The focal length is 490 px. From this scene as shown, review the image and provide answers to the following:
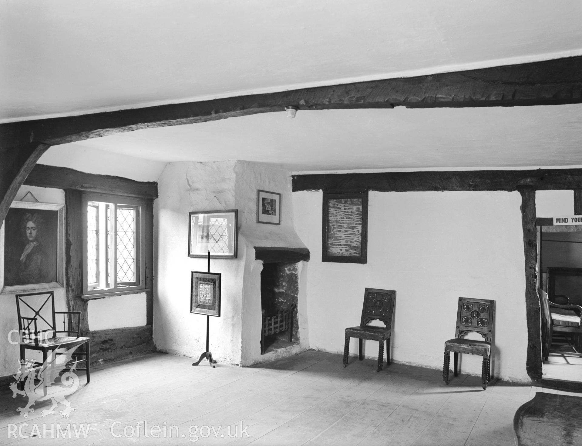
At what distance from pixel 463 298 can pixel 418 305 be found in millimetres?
516

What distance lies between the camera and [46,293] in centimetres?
483

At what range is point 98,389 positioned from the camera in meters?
4.48

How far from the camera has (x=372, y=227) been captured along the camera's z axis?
5.93 m

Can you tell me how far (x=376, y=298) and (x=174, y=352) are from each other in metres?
2.51

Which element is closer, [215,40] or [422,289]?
[215,40]

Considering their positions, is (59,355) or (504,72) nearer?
(504,72)

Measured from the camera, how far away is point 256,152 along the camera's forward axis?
500cm

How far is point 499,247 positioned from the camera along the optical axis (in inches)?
205

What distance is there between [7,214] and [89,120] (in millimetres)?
1634

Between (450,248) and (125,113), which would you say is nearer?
(125,113)

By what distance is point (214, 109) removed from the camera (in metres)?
3.04

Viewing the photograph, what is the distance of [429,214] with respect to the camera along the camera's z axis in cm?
557

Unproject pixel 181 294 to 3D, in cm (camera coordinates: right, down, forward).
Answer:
(-131, 85, 583)

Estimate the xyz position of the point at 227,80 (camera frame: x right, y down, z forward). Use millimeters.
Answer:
(-351, -789, 2709)

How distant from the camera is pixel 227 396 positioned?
4387 millimetres

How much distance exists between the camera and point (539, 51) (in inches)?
83.8

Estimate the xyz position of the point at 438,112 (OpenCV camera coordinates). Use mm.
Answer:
(959, -718, 3184)

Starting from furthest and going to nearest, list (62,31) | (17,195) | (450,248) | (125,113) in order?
(450,248) > (17,195) > (125,113) > (62,31)

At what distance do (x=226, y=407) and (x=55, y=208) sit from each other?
8.67 feet

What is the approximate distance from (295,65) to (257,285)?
3.53 metres

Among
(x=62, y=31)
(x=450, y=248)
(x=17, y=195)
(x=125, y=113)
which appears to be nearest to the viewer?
(x=62, y=31)

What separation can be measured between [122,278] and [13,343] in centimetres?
144
